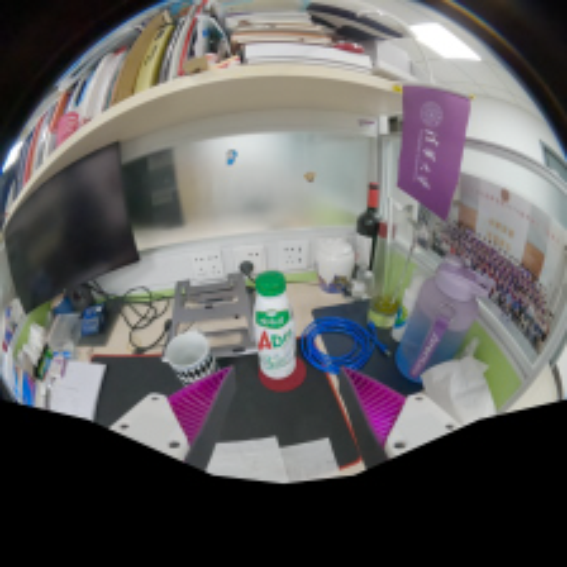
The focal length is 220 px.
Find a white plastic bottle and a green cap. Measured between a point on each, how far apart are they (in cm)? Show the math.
White plastic bottle: pixel (274, 325), depth ~ 28.9 cm
Green cap: pixel (269, 284), depth ~ 27.3 cm
Offset across the image ~ 5.4 cm
Depth offset = 28.9 - 27.3 = 1.6 cm
Straight-line distance = sqrt(offset across the image**2 + depth offset**2) = sqrt(5.4**2 + 1.6**2) = 5.6 cm
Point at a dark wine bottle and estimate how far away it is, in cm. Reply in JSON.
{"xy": [368, 226], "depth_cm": 52.0}
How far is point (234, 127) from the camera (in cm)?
41.2
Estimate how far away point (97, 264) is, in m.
0.420
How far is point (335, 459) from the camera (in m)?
0.236
